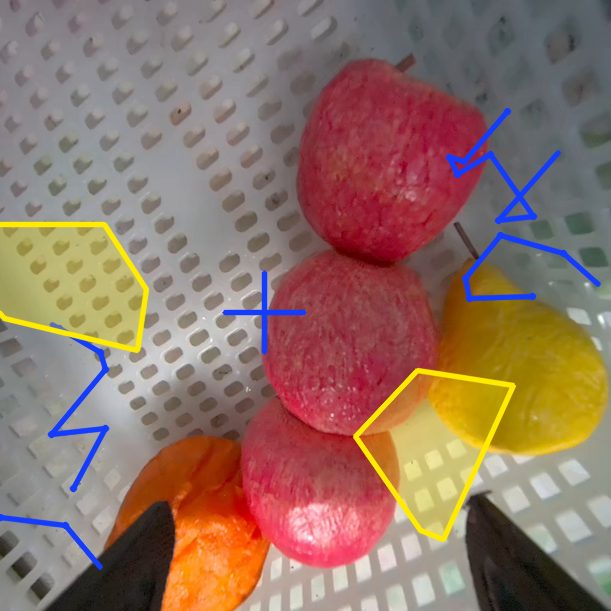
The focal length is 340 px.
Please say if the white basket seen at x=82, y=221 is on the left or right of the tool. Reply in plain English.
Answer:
Left!
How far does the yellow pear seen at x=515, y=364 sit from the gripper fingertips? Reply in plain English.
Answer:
I'd put it at 7.2 cm.
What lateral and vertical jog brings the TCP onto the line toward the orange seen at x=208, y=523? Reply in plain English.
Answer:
Adjust 3.6 cm to the left and 2.9 cm down.
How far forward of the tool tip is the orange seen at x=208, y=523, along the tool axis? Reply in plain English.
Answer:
Approximately 1.7 cm.
